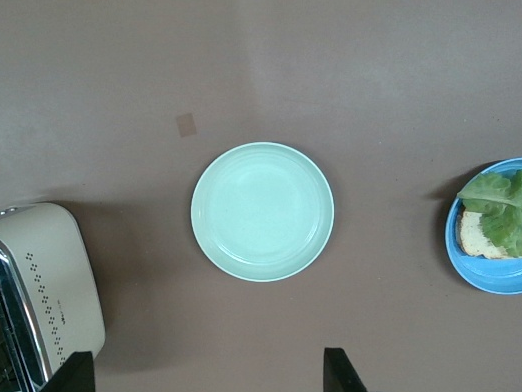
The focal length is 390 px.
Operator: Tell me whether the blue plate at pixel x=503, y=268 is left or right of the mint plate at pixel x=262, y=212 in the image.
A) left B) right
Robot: B
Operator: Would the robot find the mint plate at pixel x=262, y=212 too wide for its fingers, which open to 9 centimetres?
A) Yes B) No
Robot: A
